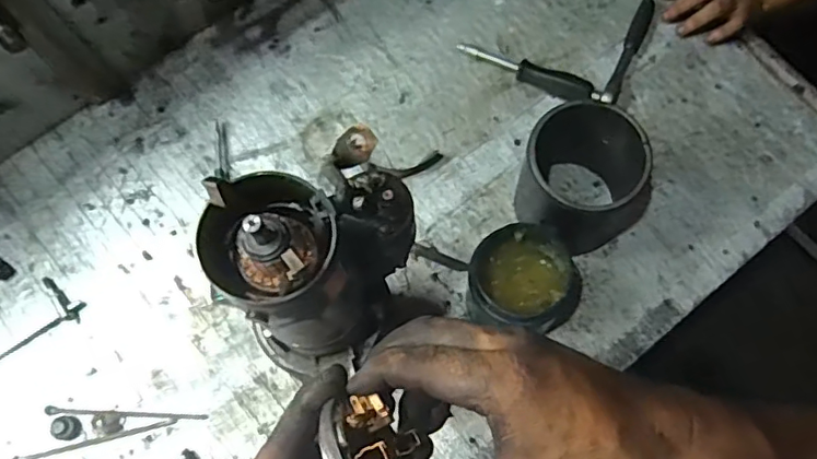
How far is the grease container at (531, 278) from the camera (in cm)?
57.6
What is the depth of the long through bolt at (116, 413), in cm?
58.7
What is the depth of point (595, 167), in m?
0.538
